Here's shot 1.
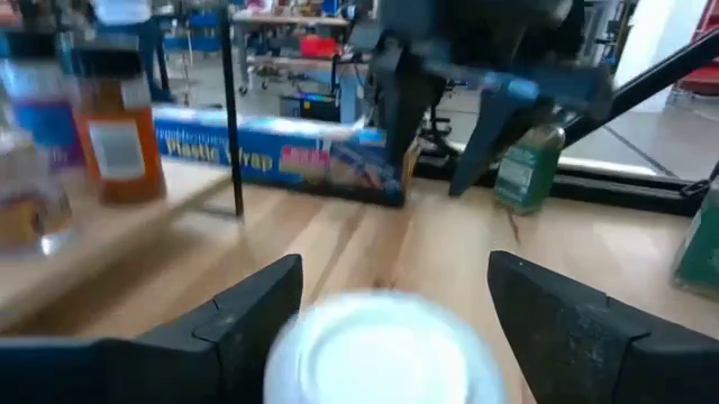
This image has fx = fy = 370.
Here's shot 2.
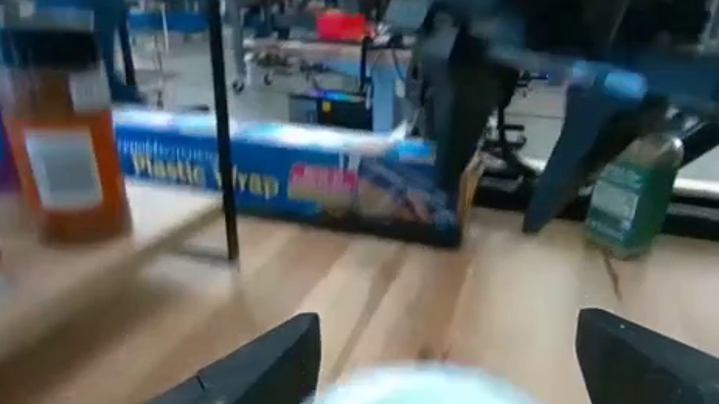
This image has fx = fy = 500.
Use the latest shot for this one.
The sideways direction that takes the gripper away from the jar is right.
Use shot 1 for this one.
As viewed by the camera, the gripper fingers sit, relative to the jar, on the right.
